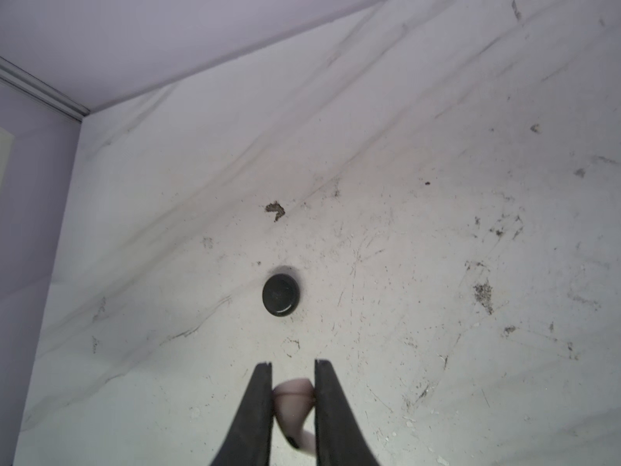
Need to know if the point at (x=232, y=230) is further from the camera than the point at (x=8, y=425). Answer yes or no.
no
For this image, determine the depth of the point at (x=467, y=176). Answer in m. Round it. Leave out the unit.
0.30
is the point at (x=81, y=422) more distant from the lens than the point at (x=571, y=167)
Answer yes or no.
yes
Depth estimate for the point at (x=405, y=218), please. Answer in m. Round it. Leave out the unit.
0.31
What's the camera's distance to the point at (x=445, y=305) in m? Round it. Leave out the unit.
0.28
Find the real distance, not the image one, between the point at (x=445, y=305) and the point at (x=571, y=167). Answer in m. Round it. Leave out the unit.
0.17
